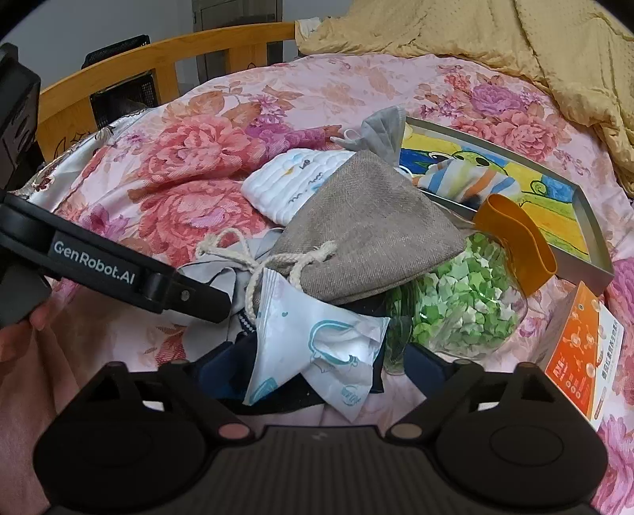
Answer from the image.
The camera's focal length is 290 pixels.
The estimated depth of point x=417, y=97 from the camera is 50.6 centimeters.
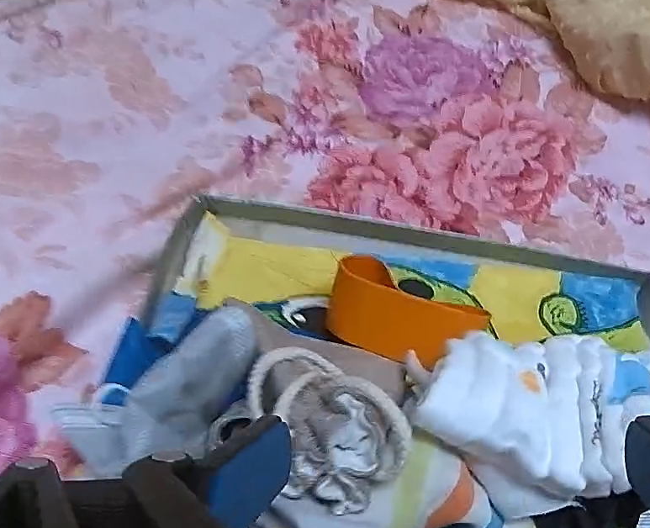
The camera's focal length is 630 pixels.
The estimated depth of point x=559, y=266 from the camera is 45.8 centimeters.
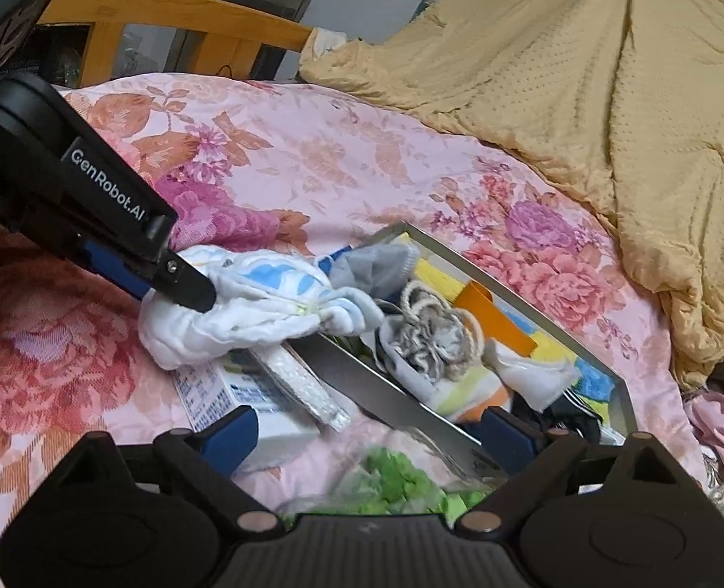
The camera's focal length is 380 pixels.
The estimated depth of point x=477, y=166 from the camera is 61.4 centimeters.
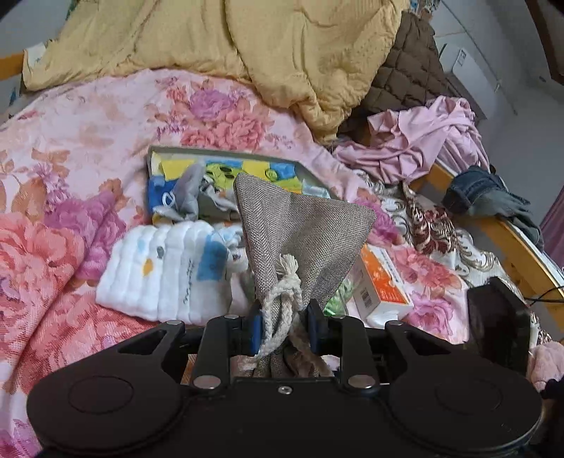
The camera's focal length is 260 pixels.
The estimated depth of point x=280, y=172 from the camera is 59.3 centimeters.
